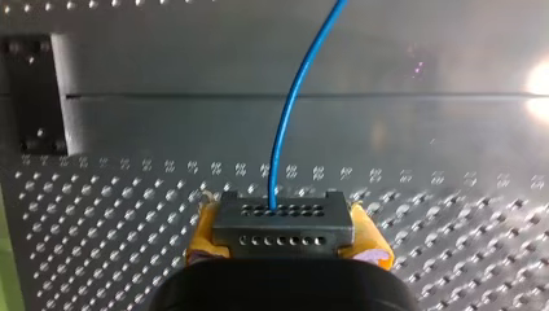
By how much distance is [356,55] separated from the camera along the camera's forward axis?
0.26 metres

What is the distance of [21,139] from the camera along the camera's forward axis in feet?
1.09

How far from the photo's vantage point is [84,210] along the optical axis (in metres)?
0.34

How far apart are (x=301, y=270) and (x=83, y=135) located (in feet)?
0.97

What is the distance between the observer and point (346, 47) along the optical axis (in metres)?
0.26

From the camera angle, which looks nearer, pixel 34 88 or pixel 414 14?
pixel 414 14

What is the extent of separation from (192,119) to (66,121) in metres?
0.11

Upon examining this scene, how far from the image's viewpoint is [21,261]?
0.37 metres

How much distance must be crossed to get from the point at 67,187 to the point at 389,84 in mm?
279

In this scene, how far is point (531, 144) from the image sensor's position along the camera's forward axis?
24.2 cm

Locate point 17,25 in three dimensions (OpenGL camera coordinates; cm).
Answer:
(-20.8, 11.4, -31.3)

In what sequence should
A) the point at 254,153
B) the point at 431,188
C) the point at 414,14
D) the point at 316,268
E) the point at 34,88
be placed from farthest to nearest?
the point at 34,88 → the point at 254,153 → the point at 431,188 → the point at 414,14 → the point at 316,268

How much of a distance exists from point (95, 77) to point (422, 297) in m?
0.30

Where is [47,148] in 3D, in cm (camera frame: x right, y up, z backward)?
(-19.2, 1.5, -32.8)

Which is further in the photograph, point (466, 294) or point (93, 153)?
point (93, 153)

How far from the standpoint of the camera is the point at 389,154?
10.43 inches

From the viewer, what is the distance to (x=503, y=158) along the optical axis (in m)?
0.25

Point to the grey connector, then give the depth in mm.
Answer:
[282, 215], 118 mm
